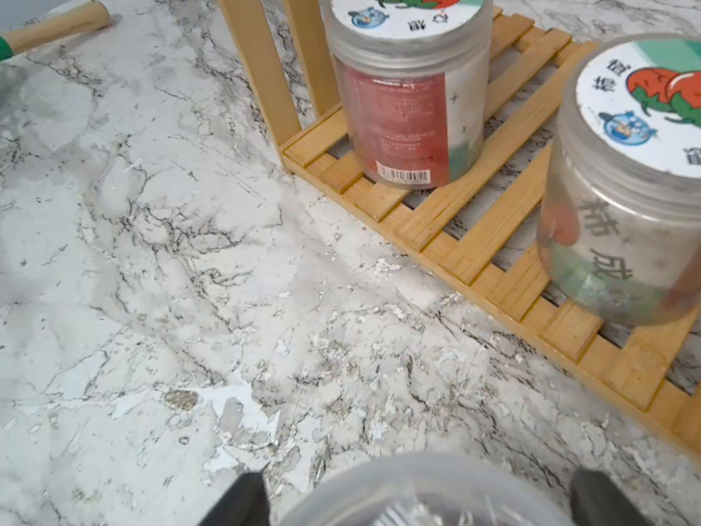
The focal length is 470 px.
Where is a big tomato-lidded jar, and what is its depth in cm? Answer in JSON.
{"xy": [408, 10], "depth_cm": 22.3}
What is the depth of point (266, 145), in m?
0.338
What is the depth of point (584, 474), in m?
0.094
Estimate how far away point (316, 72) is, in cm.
29.8
